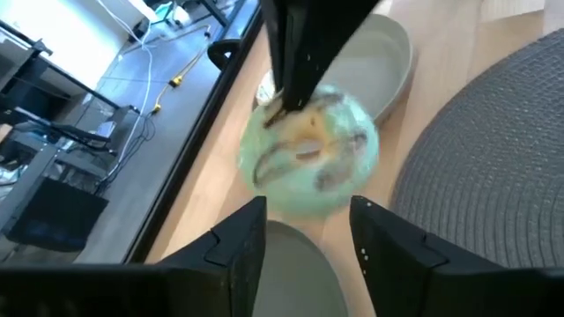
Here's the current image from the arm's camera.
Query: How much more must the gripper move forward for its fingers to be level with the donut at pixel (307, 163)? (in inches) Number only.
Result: 1.8
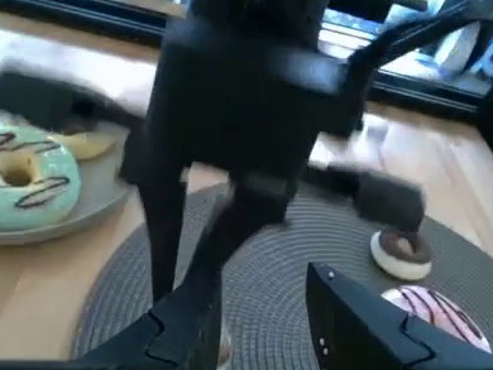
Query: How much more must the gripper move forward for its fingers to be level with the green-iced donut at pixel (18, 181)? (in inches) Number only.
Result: 7.0
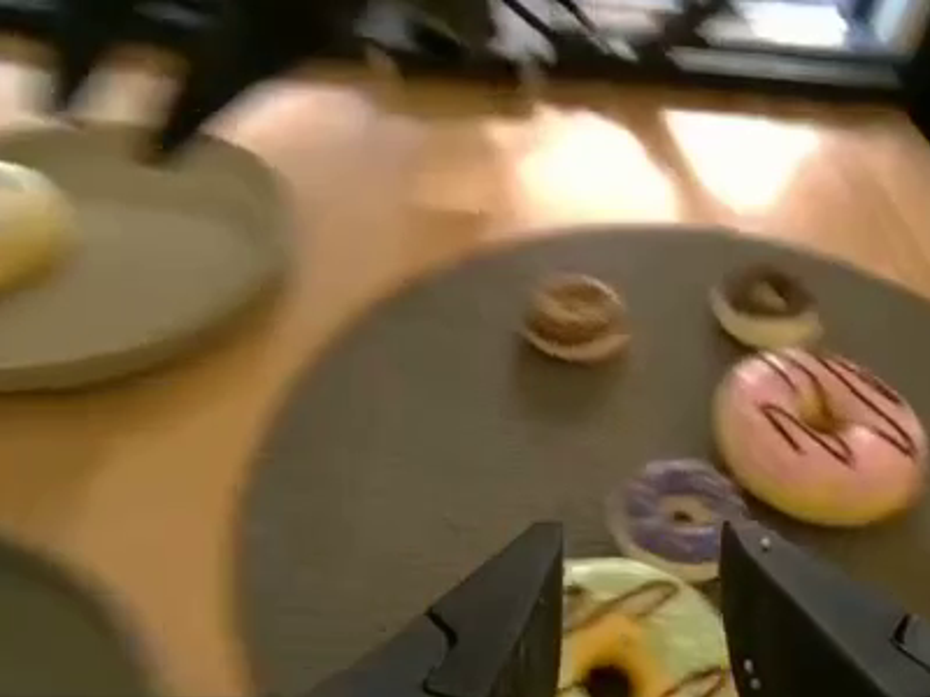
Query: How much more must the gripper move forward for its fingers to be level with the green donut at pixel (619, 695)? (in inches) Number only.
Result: 3.0
